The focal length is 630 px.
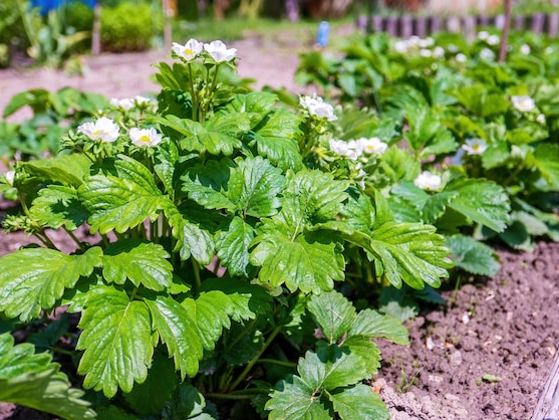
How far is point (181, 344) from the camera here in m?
1.47

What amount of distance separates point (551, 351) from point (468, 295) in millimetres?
378

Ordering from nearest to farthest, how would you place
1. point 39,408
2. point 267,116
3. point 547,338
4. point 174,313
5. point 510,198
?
point 39,408, point 174,313, point 267,116, point 547,338, point 510,198

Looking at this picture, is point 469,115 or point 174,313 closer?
point 174,313

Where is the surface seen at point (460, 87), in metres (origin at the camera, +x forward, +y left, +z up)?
(3.06, -0.87, 0.59)

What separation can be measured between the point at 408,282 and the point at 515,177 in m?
1.53

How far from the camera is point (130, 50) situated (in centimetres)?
777

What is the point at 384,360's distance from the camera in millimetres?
2097

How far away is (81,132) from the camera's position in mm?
1631

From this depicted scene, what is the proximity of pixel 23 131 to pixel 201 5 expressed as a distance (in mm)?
9014

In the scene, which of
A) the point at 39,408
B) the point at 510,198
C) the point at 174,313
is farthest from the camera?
the point at 510,198

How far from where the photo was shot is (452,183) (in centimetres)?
240

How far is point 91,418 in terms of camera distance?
1.31 meters

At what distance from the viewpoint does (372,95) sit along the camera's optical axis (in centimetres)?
370

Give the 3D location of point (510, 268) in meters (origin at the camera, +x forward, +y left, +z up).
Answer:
(2.65, -0.97, -0.25)

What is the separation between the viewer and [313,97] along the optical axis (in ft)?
6.78

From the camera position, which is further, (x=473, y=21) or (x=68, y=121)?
(x=473, y=21)

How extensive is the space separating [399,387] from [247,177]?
84cm

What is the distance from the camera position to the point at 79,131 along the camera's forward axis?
1.64 meters

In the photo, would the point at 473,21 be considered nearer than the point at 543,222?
No

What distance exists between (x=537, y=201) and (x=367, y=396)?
1.78m

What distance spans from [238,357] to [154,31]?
6739mm

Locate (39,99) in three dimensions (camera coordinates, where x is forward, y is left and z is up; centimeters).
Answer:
(290, 110, 51)
